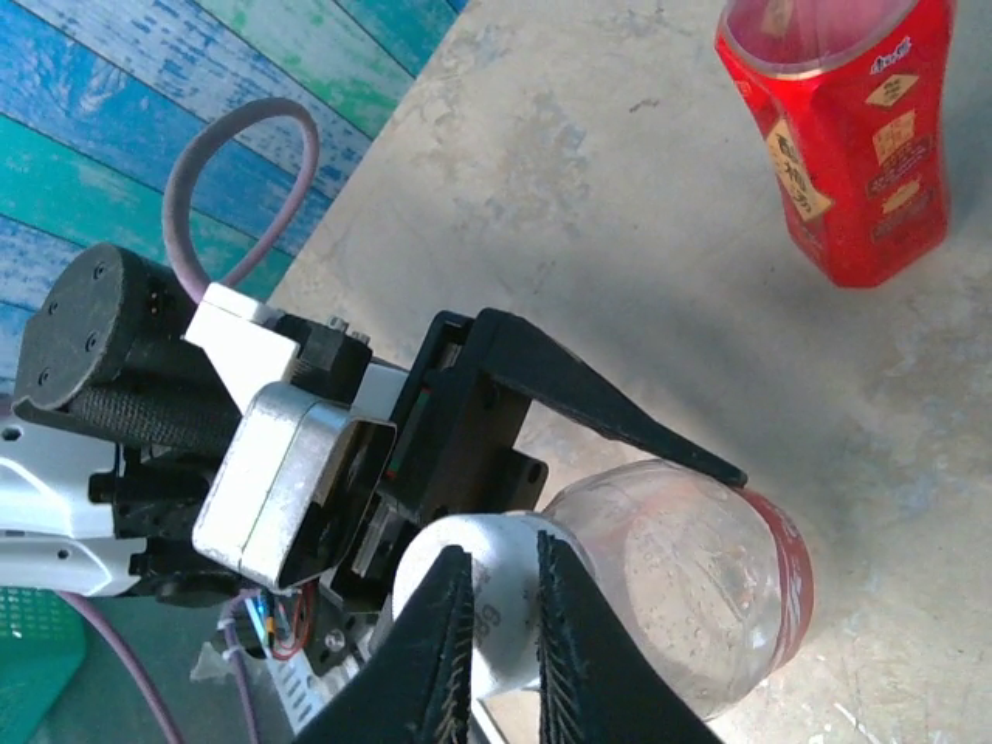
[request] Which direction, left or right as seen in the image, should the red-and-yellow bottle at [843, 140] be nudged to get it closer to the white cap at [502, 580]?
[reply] left
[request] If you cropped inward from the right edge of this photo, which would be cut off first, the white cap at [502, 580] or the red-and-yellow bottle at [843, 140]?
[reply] the red-and-yellow bottle
